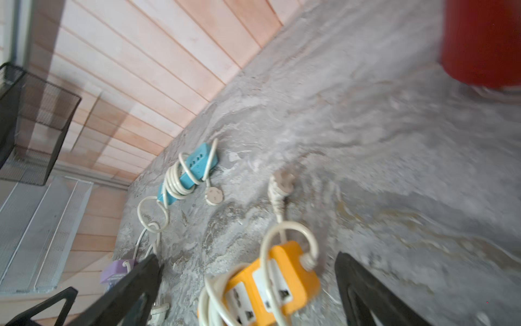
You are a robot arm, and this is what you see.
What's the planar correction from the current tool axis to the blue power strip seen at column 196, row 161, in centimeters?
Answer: Move 11.6 cm to the left and 8.3 cm down.
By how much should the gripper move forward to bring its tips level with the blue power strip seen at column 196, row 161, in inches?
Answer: It's 11.0 in.
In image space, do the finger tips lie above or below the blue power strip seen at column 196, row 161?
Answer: The finger tips appear below the blue power strip seen at column 196, row 161 in the 2D image.
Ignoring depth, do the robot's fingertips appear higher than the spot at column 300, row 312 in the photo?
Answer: Yes.
